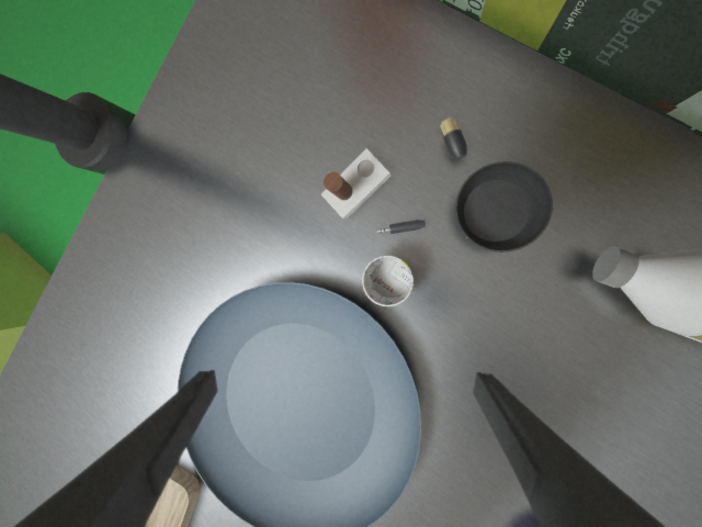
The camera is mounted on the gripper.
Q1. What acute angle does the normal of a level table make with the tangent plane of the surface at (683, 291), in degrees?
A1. 58 degrees

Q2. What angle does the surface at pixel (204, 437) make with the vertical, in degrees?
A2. 65 degrees

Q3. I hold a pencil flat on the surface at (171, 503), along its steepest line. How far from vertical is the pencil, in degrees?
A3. 90 degrees

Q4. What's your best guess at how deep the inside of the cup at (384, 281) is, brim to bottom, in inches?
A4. 1 in

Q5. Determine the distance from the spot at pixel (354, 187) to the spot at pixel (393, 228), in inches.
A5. 2 in

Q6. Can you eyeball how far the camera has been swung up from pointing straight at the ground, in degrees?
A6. 12 degrees

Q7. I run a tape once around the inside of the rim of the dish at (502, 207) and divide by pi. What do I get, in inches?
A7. 3 in

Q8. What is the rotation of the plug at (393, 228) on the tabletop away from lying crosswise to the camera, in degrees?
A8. 8 degrees

